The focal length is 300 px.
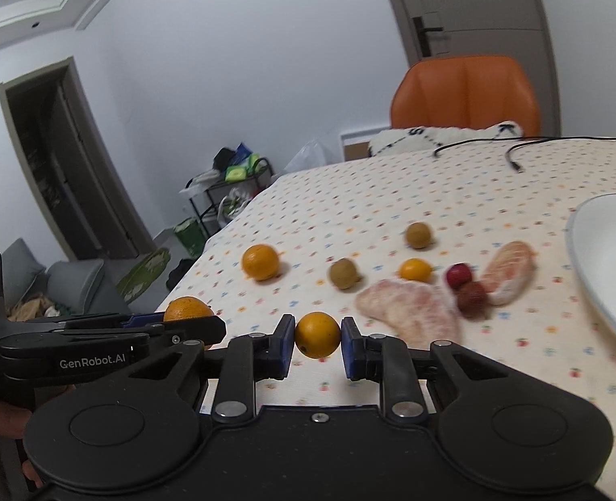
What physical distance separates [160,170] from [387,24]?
6.685ft

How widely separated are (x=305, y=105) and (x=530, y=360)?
1.792m

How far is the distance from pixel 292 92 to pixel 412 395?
185.5 centimetres

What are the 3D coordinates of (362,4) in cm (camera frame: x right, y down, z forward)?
(27.3, -132.4, 120.0)

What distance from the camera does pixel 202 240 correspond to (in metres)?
2.176

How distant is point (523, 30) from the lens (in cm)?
96.1

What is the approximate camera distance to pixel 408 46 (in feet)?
4.163

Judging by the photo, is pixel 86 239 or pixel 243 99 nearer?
pixel 243 99

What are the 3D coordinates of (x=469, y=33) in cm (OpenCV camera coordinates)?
(83.2, -114.4, 110.6)

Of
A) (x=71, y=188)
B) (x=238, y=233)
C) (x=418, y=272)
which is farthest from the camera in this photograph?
(x=71, y=188)

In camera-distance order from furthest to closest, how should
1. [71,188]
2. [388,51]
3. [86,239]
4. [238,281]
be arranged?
1. [86,239]
2. [71,188]
3. [388,51]
4. [238,281]

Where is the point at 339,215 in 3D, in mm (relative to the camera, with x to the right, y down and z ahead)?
(40, -45, 384)

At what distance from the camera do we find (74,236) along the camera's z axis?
2766 mm

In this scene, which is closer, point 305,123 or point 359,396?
point 359,396

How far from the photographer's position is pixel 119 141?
216.2 cm

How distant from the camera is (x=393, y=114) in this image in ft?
2.815

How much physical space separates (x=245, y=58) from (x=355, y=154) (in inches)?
36.35

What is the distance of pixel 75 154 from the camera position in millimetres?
2101

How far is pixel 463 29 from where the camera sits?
1.103m

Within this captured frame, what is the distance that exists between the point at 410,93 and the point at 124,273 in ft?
8.791

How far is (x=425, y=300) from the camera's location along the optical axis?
195mm

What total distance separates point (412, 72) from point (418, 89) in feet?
0.225

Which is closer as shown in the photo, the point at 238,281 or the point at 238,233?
the point at 238,281
